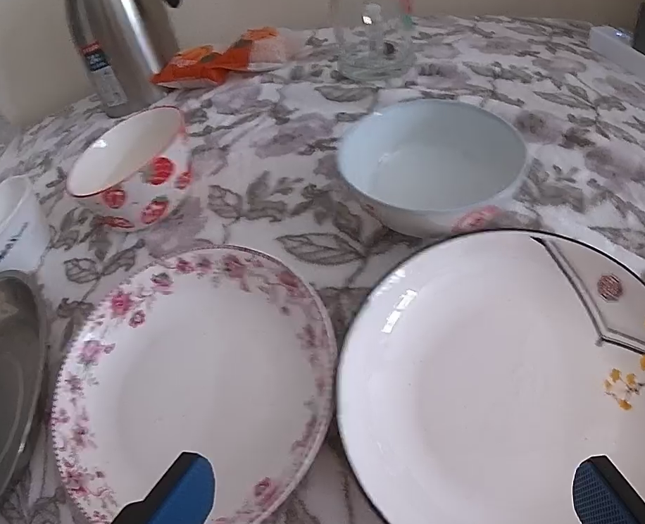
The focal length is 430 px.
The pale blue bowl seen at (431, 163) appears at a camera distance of twenty-eight centimetres.
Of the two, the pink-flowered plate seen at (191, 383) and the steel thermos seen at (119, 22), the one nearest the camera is the pink-flowered plate.
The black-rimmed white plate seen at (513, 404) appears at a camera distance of nineteen centimetres.
